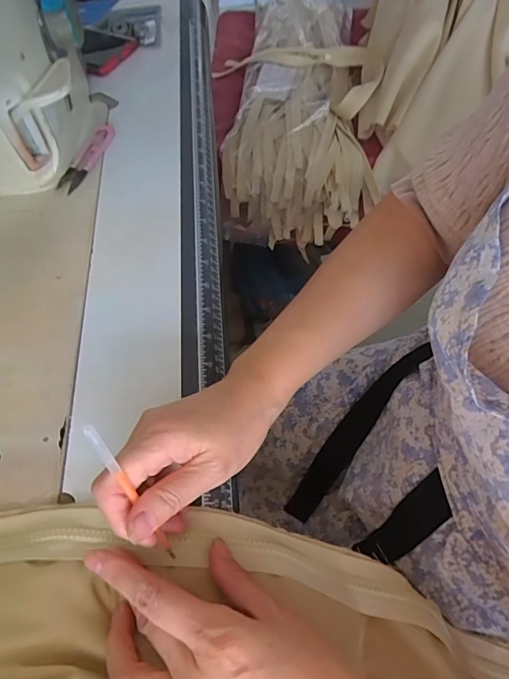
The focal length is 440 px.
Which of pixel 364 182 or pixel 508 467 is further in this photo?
pixel 364 182

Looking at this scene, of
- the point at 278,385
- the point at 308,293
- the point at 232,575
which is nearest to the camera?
the point at 232,575

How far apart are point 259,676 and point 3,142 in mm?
441

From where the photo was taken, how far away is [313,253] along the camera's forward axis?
948 mm

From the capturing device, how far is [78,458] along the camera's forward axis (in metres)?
0.31

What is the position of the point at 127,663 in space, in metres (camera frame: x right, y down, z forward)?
(-0.062, 0.159, 0.214)

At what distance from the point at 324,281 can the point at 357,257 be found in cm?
3.0

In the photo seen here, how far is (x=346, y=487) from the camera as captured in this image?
44.0 centimetres

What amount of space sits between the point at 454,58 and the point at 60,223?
0.66 meters

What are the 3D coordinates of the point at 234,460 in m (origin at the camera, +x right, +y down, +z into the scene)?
(-0.012, 0.070, 0.255)

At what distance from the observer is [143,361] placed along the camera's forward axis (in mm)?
343

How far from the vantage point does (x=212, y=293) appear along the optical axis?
0.38 metres

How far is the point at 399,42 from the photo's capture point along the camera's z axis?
724mm

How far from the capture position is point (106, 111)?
0.52 meters

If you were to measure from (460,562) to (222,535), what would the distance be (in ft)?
0.60

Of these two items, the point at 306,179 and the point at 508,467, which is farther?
the point at 306,179

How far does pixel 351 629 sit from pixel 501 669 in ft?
0.41

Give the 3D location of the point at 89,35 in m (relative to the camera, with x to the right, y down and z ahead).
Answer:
(-0.214, -0.395, 0.576)

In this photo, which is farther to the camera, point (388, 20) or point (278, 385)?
point (388, 20)

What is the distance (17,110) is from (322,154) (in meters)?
0.46

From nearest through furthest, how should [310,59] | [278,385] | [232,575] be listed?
[232,575] → [278,385] → [310,59]

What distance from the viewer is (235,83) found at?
32.31 inches

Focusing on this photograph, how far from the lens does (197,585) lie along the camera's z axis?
0.26m
